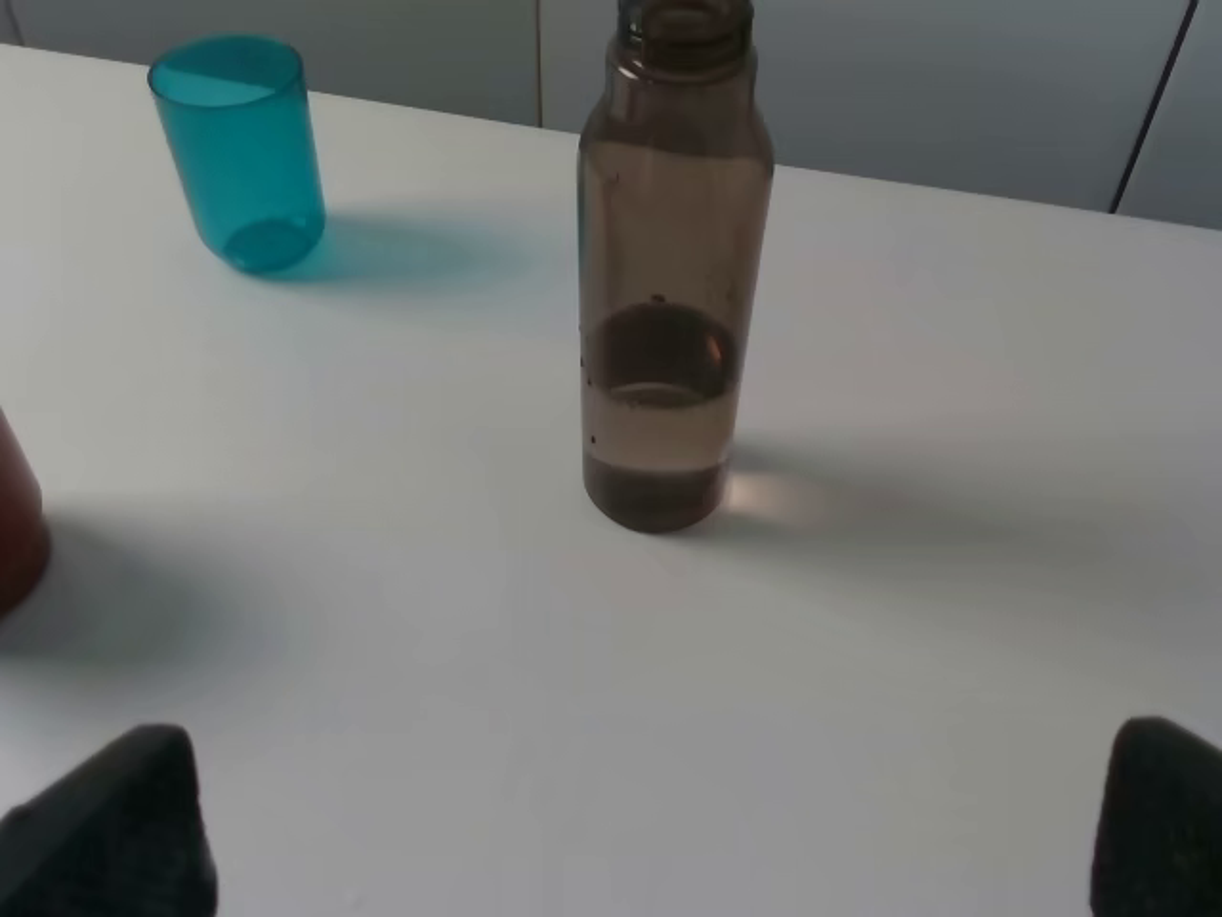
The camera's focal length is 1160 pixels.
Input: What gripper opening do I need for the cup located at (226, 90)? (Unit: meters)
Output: 0.064 m
